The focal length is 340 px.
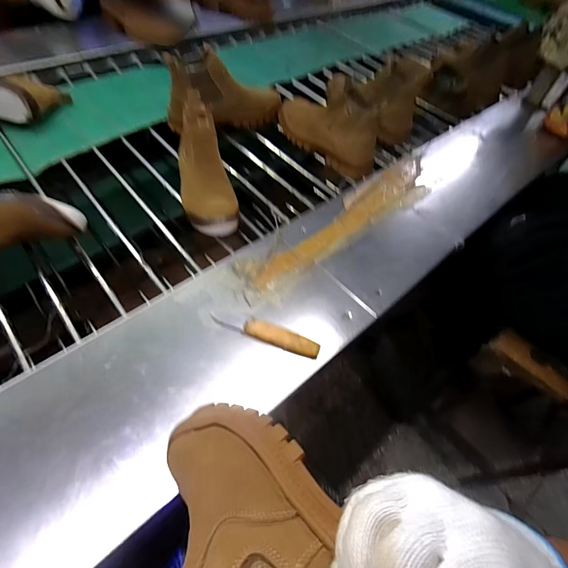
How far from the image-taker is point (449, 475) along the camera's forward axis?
108.2 cm

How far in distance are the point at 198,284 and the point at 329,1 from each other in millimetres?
1437

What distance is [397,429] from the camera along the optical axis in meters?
1.128

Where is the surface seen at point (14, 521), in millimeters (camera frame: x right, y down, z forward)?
(-271, 239, 339)

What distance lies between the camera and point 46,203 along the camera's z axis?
51.3 centimetres

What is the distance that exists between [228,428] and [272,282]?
279mm

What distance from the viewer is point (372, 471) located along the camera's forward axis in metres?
1.034

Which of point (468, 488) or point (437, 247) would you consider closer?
point (437, 247)

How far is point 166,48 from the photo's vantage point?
1.062 meters

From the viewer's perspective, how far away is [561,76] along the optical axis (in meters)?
0.954

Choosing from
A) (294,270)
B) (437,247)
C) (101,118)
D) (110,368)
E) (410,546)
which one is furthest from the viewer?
(101,118)

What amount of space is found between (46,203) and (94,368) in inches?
10.59

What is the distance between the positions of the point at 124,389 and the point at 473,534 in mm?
394

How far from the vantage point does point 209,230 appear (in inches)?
23.94

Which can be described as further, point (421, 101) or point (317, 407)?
point (317, 407)

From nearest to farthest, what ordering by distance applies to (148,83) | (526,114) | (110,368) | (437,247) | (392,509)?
1. (392,509)
2. (110,368)
3. (437,247)
4. (148,83)
5. (526,114)

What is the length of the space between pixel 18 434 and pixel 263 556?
1.118 ft

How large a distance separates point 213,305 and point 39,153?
0.554 m

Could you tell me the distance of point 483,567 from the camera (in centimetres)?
15.0

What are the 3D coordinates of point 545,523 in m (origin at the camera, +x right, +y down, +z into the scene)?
(0.781, 0.716, 1.008)

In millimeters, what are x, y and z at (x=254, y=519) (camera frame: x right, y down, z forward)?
(-21, 162, 233)

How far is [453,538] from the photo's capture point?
16.6cm

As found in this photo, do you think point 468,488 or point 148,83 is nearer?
point 148,83
